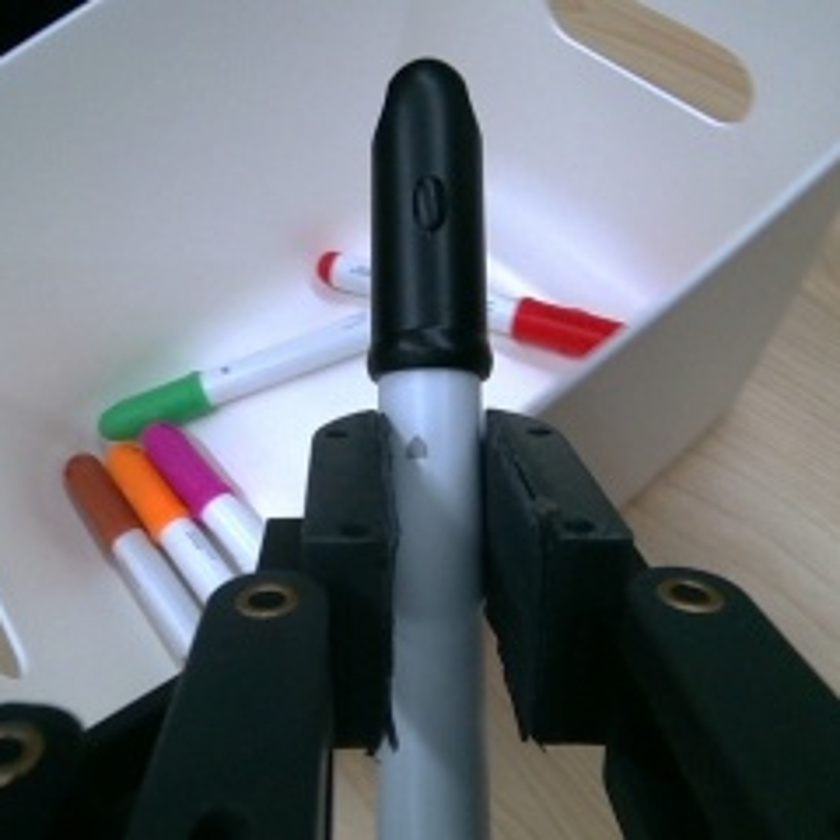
depth reading for the black-capped marker at column 428, row 316: 101 millimetres.
estimated width of the black-capped marker at column 428, row 316: 16 millimetres.
